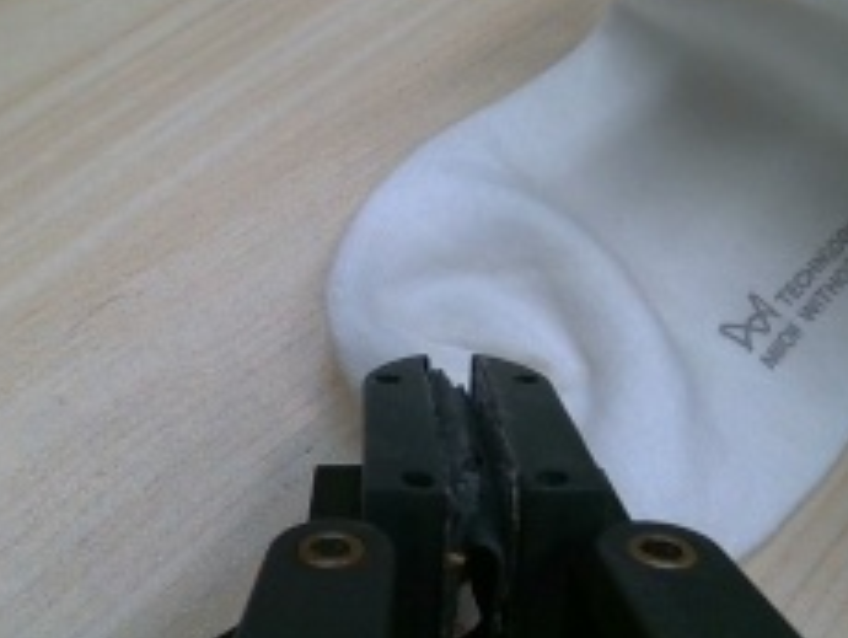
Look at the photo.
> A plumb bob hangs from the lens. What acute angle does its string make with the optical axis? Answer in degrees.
33 deg
